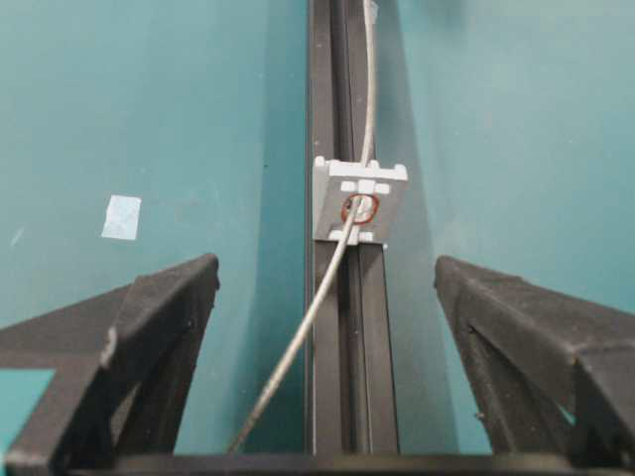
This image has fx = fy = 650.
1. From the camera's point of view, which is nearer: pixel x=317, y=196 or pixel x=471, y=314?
pixel x=471, y=314
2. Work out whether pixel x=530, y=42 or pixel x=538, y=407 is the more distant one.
pixel x=530, y=42
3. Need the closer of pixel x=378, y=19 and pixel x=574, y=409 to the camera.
pixel x=574, y=409
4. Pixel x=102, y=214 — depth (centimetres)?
21.3
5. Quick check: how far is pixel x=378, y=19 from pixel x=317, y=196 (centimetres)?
16.2
